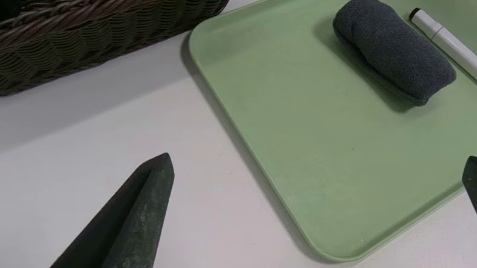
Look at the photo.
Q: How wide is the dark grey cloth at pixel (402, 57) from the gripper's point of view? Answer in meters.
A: The dark grey cloth at pixel (402, 57): about 0.054 m.
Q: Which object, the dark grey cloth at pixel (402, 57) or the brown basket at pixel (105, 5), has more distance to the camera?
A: the dark grey cloth
